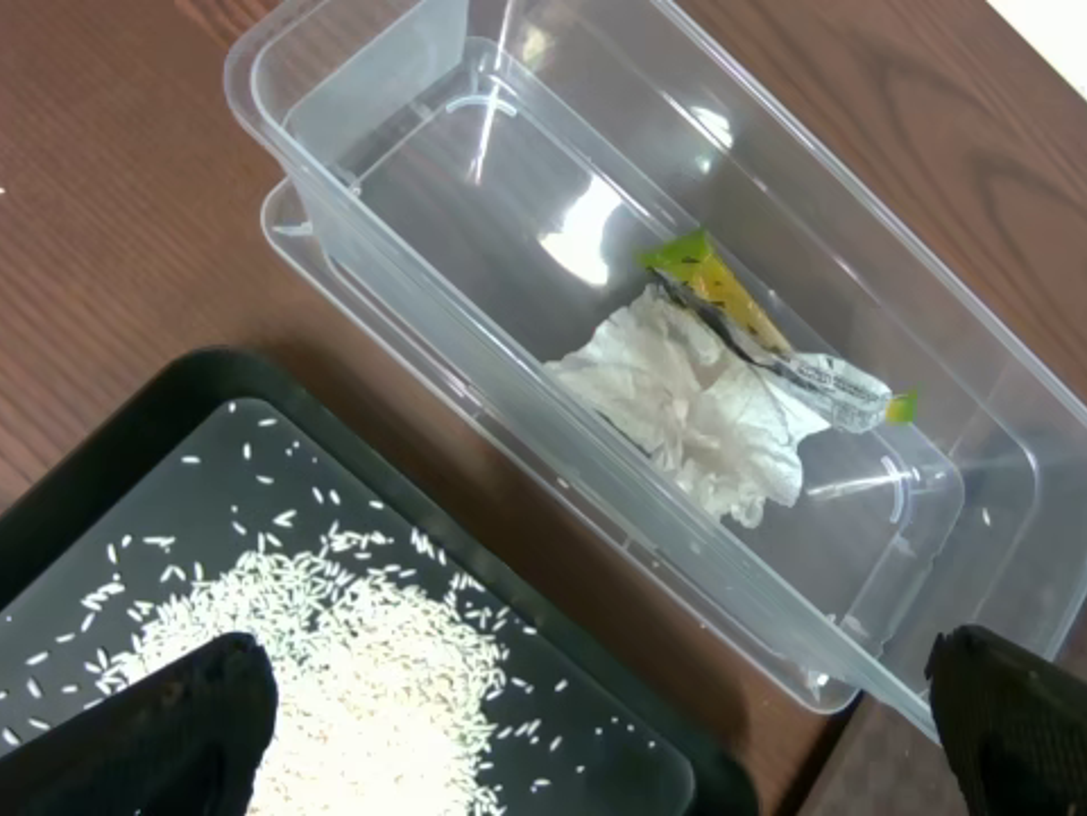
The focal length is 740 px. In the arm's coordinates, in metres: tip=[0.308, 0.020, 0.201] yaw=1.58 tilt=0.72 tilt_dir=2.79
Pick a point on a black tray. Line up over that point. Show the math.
Black tray: at (3, 613)
Where the gripper would land: (436, 598)
Error right in the image ≈ -0.148 m
Error up in the image ≈ -0.006 m
Image right, in the arm's axes = (cos(yaw), sin(yaw)) = (cos(1.58), sin(1.58)) = (-0.009, 1.000)
Image up, in the arm's axes = (-sin(yaw), cos(yaw)) = (-1.000, -0.009)
Move = error right × image right + error up × image up = -0.148 × (-0.009, 1.000) + (-0.006) × (-1.000, -0.009) = (0.007, -0.148) m
Target = tip + move = (0.308, 0.020) + (0.007, -0.148) = (0.315, -0.128) m
Distance to move = √(0.007² + (-0.148)²) = 0.148 m
Already lined up (within 0.02 m)? 0.148 ≥ 0.02, so no
